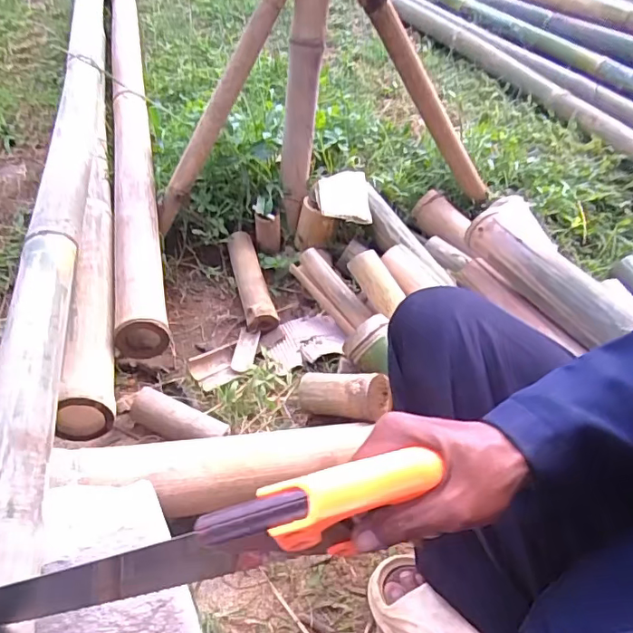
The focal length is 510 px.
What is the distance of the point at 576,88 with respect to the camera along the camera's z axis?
1424 mm

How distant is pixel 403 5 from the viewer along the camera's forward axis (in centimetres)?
176.7

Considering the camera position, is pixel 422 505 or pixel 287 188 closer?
pixel 422 505

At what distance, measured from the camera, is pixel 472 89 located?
1.421m

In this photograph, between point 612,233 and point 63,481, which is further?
point 612,233

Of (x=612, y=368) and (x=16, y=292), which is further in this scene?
(x=16, y=292)

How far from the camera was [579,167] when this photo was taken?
4.013 ft

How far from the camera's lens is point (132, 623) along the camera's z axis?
43.1cm

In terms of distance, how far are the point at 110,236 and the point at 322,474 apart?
654 millimetres

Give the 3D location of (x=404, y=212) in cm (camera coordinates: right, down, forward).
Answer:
(18.2, -21.7, 109.3)

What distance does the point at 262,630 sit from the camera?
55.6 centimetres

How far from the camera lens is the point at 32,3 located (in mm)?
1679

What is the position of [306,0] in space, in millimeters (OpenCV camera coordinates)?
(-16, -460, 765)

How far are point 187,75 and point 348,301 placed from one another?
843 millimetres

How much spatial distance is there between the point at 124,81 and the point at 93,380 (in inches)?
33.82

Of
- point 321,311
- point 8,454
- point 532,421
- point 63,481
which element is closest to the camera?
point 532,421

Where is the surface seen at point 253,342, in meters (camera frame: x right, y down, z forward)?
(-0.108, 0.045, 0.856)

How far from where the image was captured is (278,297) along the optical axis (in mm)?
969

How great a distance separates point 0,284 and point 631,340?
0.912m

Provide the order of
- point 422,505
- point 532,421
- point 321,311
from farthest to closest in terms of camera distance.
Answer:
1. point 321,311
2. point 532,421
3. point 422,505

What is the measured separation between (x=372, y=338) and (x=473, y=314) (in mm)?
260

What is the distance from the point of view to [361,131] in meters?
1.163

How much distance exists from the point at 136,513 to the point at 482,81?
1426mm
